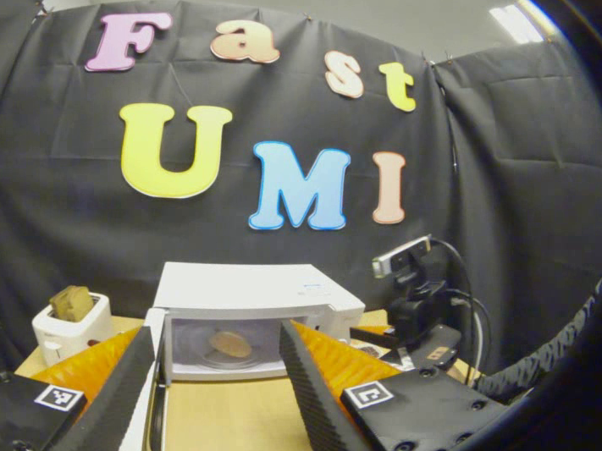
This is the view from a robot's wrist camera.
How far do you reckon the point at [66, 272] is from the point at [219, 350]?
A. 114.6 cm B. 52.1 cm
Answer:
B
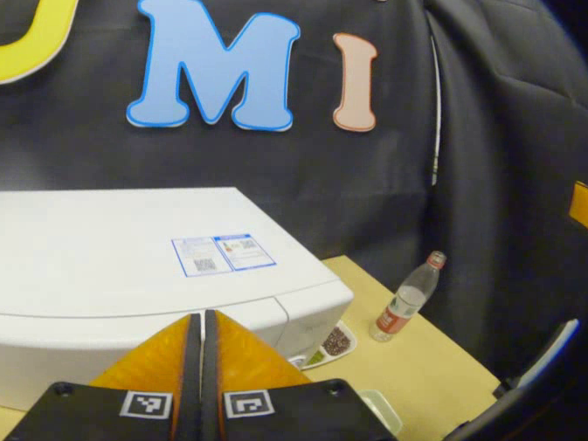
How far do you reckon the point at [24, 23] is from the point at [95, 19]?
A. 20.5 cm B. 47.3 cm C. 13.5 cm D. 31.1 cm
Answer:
C
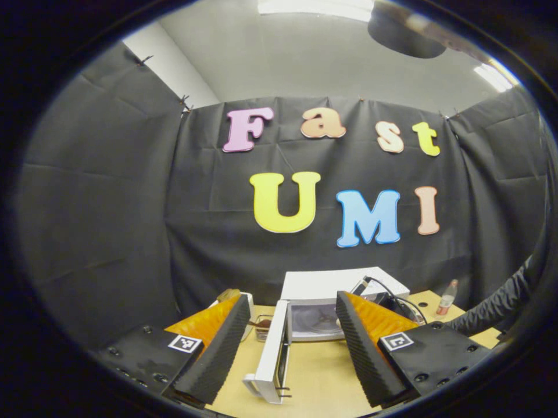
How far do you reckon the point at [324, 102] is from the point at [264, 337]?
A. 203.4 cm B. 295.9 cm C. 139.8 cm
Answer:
C
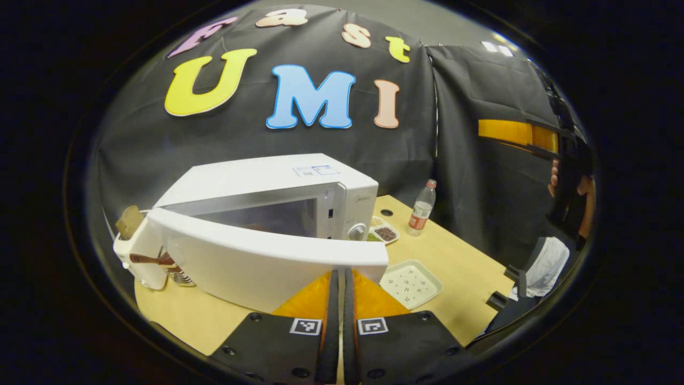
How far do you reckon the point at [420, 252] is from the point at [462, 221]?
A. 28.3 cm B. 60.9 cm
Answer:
B
